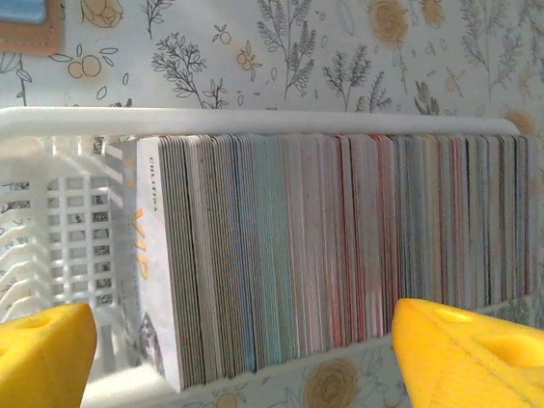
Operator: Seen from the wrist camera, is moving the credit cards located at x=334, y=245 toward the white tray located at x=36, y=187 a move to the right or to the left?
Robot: left
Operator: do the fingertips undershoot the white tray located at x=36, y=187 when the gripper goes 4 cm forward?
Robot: yes
